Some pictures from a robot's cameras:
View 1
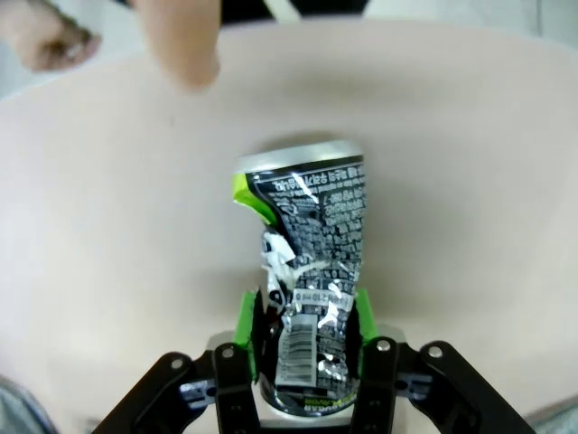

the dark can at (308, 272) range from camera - 0.115 metres
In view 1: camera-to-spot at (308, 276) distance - 0.115 metres
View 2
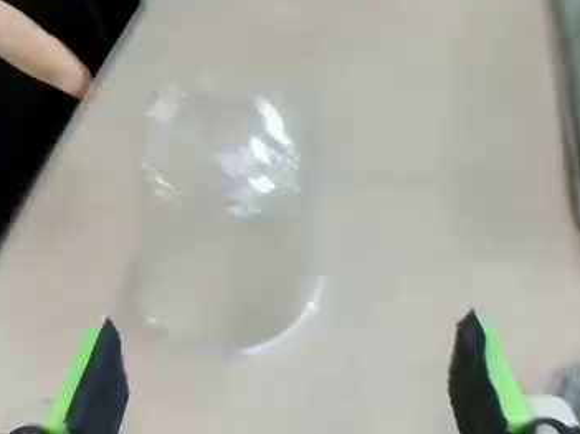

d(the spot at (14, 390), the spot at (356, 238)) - 0.176 metres
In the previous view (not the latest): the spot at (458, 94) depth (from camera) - 0.143 metres
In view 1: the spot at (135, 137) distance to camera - 0.164 metres
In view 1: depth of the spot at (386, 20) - 0.137 metres
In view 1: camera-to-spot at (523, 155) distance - 0.145 metres
